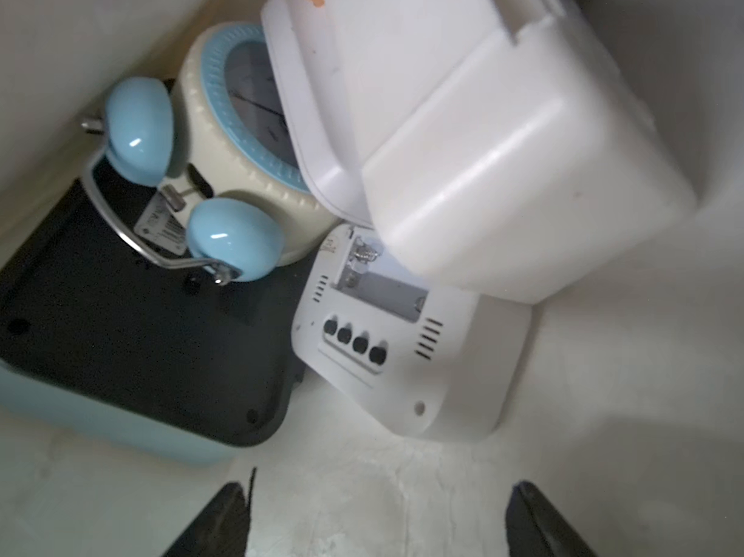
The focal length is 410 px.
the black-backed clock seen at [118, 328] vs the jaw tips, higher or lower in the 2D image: higher
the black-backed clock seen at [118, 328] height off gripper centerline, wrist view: up: 11 mm
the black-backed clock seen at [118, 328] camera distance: 139 mm
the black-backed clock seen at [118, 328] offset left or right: left: 89 mm
